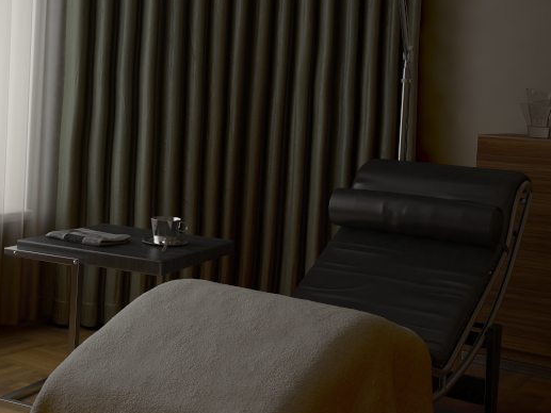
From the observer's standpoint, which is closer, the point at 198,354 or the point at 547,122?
the point at 198,354

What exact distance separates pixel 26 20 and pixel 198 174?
0.97 meters

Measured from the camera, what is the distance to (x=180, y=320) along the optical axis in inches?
89.2

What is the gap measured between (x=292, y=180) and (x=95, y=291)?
0.96m

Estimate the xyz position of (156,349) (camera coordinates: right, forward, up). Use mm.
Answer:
(-273, 2170, -325)

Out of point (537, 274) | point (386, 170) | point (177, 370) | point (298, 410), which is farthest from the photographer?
point (537, 274)

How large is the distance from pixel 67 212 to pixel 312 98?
45.5 inches

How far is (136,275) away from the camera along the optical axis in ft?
12.7

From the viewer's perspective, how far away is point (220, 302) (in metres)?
2.33

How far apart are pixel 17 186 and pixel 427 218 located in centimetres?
163

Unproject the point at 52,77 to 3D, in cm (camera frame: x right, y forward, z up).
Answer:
(-91, 377, 53)

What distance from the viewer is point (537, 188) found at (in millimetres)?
3650

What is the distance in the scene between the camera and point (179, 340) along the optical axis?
7.19 feet

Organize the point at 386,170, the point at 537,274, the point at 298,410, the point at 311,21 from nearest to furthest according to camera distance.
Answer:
the point at 298,410 → the point at 386,170 → the point at 537,274 → the point at 311,21

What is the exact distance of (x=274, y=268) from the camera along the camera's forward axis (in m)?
4.20

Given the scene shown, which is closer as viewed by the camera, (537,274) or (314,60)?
(537,274)

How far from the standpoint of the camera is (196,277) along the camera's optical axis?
13.3ft

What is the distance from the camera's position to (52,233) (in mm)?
2974

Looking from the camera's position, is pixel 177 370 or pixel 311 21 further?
pixel 311 21

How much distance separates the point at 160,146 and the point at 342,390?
200 centimetres

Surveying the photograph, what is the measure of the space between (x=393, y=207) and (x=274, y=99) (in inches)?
42.5

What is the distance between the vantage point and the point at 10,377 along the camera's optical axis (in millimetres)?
3224

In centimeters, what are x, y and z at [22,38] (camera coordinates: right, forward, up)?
(-99, 361, 66)
